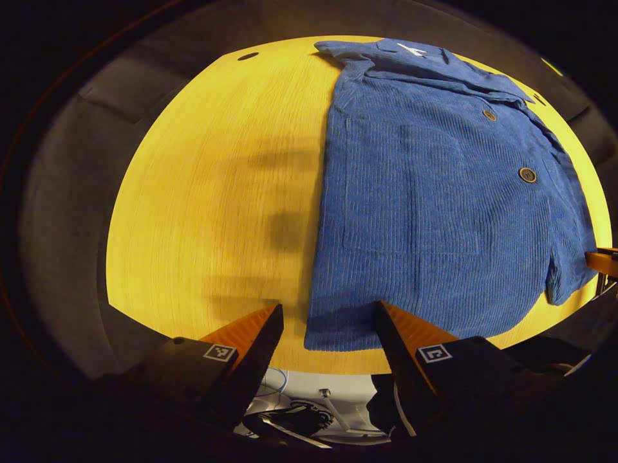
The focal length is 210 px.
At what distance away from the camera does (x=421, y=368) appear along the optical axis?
0.06 meters

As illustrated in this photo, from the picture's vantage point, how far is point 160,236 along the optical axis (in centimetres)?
20.3

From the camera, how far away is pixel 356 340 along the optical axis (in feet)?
0.46

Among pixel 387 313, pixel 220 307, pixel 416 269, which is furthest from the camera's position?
pixel 220 307

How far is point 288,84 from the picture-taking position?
0.724 ft

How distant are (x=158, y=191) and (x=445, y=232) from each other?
333mm

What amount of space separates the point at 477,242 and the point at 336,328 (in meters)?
0.15

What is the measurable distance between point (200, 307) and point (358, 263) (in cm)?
16.5

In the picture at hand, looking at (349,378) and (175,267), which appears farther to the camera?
(349,378)

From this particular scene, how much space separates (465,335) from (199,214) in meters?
0.30

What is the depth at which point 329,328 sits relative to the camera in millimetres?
146

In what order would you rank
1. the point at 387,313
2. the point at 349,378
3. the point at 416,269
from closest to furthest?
the point at 387,313, the point at 416,269, the point at 349,378

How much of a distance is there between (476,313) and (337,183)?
0.19 metres

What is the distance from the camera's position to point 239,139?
0.687 ft

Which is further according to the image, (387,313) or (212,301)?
(212,301)

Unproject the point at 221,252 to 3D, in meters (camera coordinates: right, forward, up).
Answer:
(-0.085, 0.184, -0.022)

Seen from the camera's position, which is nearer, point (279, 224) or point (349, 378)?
point (279, 224)

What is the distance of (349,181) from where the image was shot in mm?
169

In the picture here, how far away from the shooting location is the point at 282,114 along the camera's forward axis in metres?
0.21

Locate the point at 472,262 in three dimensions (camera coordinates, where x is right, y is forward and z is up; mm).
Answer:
(141, 136, -30)

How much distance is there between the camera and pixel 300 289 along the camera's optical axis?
165mm

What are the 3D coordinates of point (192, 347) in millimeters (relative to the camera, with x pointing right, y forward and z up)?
(-58, 72, -62)

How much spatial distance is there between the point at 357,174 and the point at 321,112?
106 millimetres
